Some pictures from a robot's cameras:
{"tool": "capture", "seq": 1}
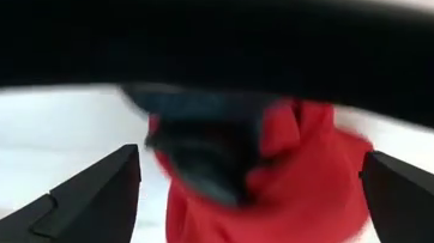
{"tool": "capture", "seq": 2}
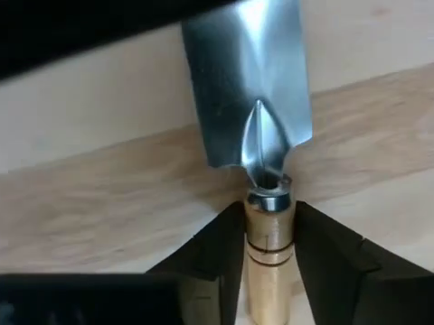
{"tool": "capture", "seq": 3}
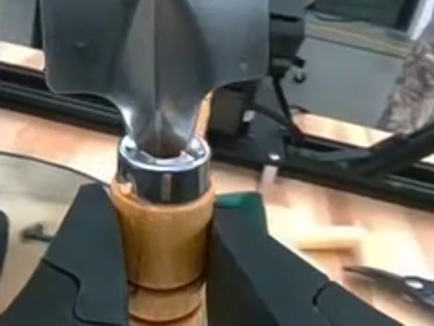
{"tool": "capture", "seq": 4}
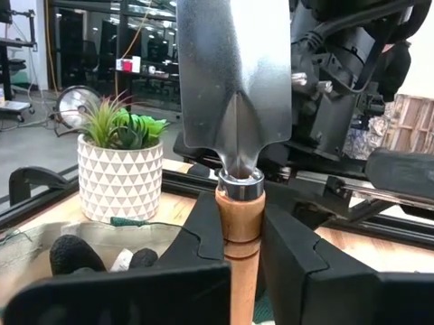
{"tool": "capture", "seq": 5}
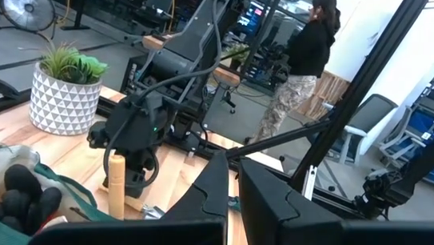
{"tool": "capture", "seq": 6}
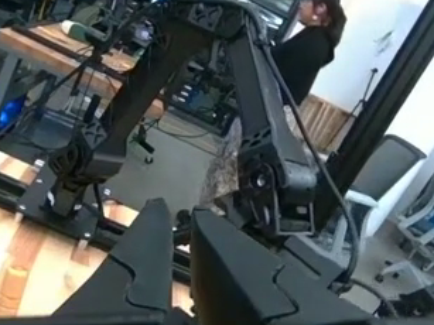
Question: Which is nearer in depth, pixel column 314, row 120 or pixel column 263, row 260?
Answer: Pixel column 263, row 260.

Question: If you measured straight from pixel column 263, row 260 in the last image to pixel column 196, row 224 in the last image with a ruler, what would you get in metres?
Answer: About 0.020 metres.

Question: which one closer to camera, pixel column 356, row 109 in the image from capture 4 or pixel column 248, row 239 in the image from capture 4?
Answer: Pixel column 248, row 239 in the image from capture 4.

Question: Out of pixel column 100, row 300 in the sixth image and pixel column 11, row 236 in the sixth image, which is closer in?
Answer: Pixel column 100, row 300 in the sixth image.

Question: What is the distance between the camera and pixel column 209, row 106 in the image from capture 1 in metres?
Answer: About 0.103 metres.

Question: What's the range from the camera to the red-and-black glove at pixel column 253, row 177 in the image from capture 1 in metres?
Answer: About 0.115 metres.

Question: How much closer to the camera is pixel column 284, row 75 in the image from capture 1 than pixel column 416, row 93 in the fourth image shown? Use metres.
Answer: 3.513 metres.

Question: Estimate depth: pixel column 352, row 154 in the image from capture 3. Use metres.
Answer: About 0.595 metres.

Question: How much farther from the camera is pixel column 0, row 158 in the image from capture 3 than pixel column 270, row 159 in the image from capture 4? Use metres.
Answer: 0.066 metres.

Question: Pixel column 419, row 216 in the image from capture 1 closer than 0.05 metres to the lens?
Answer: Nope.

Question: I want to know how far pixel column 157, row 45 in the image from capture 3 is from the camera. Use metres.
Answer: About 0.083 metres.

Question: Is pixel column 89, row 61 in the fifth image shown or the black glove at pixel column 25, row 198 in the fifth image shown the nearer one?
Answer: The black glove at pixel column 25, row 198 in the fifth image shown.

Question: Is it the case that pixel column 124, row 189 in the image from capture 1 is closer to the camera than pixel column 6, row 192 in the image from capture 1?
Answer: Yep.

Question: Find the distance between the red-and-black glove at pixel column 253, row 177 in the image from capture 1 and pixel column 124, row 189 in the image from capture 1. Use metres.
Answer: About 0.040 metres.

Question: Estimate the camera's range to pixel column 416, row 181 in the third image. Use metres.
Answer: About 0.609 metres.

